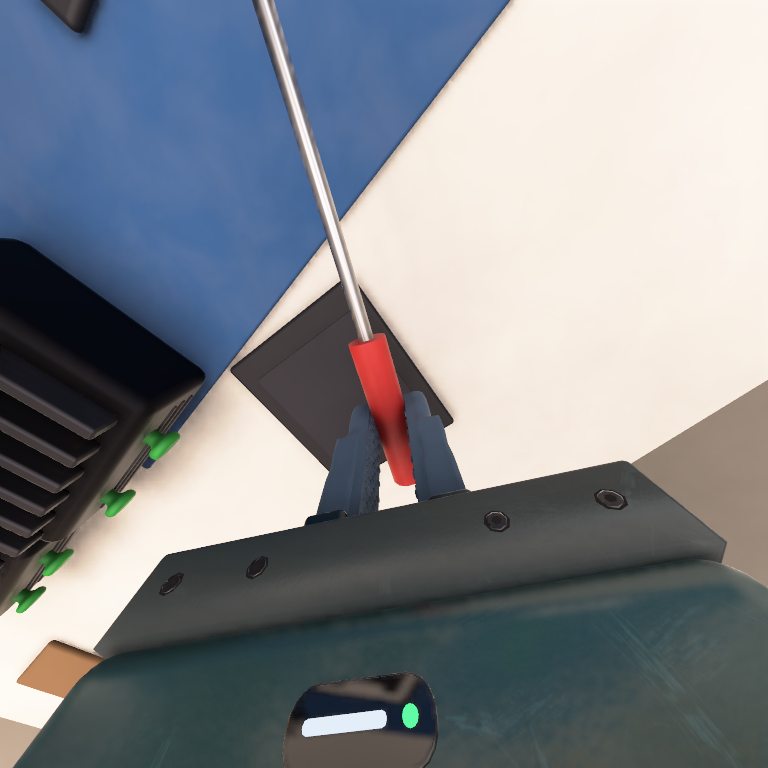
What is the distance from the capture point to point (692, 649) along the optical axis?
3.2 centimetres

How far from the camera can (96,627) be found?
33.3cm

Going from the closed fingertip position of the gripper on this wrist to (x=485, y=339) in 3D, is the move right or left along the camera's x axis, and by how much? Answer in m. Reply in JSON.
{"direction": "right", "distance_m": 0.066}

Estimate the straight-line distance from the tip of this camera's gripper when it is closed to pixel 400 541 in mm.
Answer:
98

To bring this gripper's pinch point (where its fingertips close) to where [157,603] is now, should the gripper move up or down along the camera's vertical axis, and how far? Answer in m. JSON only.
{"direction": "down", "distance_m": 0.029}

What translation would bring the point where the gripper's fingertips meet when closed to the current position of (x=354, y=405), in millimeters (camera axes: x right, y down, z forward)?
(-26, 0, 52)

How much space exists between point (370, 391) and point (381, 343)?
0.023m

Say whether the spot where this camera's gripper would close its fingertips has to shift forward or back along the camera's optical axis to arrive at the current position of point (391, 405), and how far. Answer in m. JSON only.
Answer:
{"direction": "back", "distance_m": 0.020}

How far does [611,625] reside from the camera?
3.5 cm

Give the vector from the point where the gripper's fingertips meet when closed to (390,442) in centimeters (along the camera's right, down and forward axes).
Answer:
(-0.1, 1.3, -1.3)

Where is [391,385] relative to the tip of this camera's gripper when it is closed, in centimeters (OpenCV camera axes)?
(-0.1, -1.6, -2.2)

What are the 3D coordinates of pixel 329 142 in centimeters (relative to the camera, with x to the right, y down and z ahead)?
(-2.9, -12.7, 14.6)

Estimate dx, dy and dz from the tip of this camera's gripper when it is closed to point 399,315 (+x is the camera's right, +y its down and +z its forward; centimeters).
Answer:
(0.6, -6.2, 3.3)

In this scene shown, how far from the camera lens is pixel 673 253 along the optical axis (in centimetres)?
16.9

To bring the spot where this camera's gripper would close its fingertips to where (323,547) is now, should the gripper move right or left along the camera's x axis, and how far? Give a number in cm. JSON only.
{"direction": "left", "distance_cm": 1.7}

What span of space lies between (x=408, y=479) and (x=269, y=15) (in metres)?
0.185

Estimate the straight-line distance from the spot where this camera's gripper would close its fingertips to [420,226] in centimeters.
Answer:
11.2

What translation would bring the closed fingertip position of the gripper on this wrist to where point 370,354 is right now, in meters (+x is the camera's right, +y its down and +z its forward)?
(-0.010, -0.029, -0.030)

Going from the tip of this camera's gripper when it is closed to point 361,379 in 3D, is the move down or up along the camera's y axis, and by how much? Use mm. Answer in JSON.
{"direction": "up", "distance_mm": 18}
